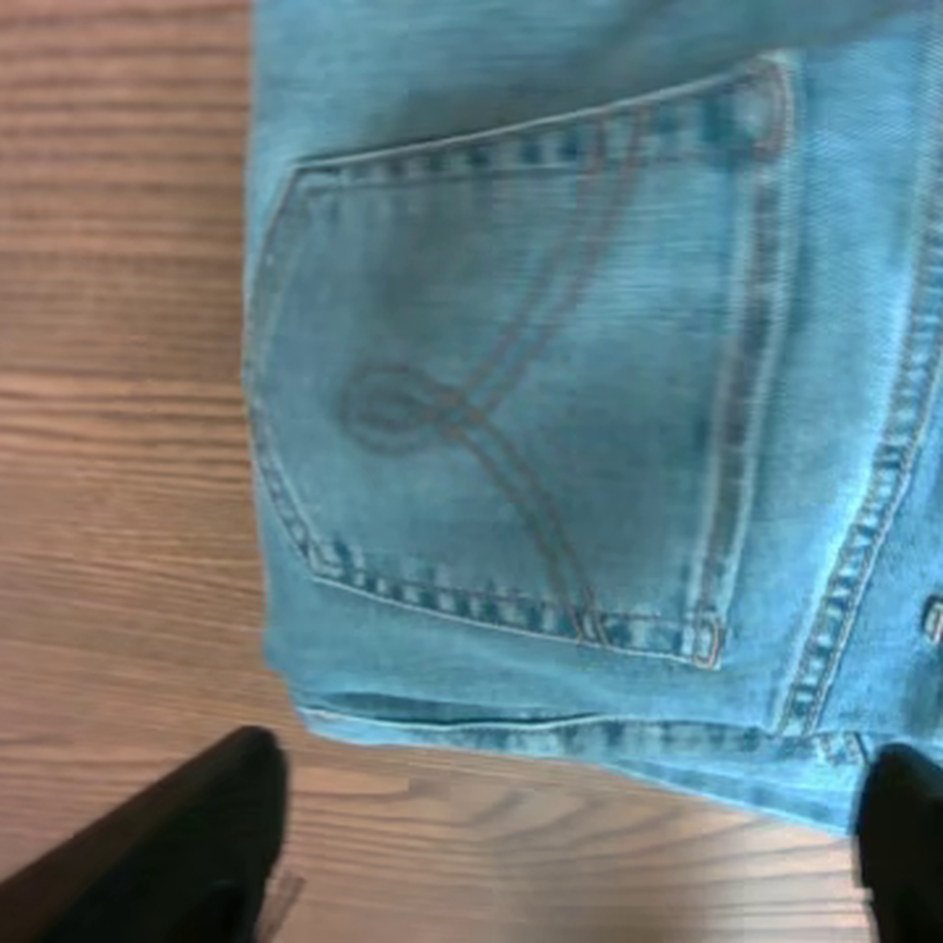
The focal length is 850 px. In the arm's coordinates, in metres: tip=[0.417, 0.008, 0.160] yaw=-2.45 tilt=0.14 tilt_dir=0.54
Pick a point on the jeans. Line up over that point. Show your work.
Jeans: pixel (818, 323)
Going straight down, the gripper lands at: (651, 381)
Error right in the picture ≈ 0.040 m
Error up in the picture ≈ 0.017 m
Picture right, in the arm's axes = (cos(yaw), sin(yaw)) = (cos(-2.45), sin(-2.45)) = (-0.770, -0.638)
Picture up, in the arm's axes = (-sin(yaw), cos(yaw)) = (0.638, -0.770)
Move = error right × picture right + error up × picture up = 0.040 × (-0.770, -0.638) + 0.017 × (0.638, -0.770) = (-0.020, -0.039) m
New position = tip + move = (0.417, 0.008) + (-0.020, -0.039) = (0.397, -0.031) m
Distance to move = √((-0.020)² + (-0.039)²) = 0.044 m
Already lined up (within 0.02 m)? 0.044 ≥ 0.02, so no
